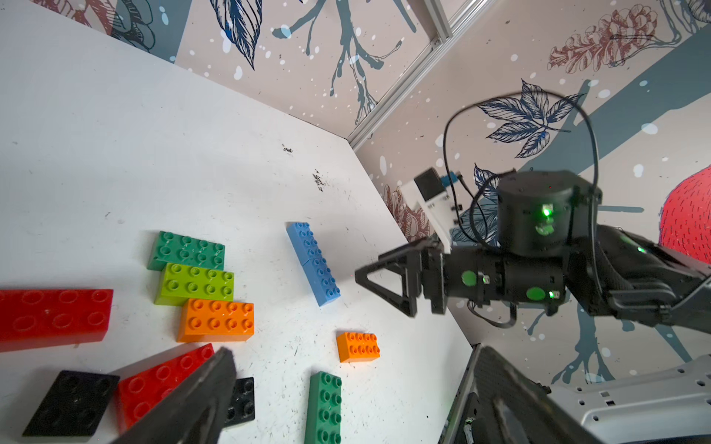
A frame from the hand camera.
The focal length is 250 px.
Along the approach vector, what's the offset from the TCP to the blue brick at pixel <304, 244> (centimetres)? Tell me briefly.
About 26.5 centimetres, forward only.
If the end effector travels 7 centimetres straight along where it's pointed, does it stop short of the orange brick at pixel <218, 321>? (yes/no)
yes
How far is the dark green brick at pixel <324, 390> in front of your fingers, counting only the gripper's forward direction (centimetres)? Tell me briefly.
Looks like 10.1 centimetres.
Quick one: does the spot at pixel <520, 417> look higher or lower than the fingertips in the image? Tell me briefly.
The spot at pixel <520, 417> is lower in the image.
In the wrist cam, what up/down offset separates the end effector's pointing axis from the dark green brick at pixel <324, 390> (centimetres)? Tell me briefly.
Looks like 19.4 centimetres down.
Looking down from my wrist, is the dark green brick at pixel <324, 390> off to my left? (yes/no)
yes
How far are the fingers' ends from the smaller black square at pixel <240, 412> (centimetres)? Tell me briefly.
18.3 centimetres.
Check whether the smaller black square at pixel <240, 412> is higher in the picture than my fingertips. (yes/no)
No.
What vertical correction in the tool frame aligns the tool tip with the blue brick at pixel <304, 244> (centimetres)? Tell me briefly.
Move the gripper 12.2 centimetres down.
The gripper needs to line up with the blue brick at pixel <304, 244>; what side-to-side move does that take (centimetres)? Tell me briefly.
7.6 centimetres left, more or less.
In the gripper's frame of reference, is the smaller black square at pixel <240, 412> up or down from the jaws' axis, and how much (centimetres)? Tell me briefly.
It's 14.5 centimetres down.
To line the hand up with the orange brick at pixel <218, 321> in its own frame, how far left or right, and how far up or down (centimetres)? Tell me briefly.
Shift 12.8 centimetres left and 10.1 centimetres down.
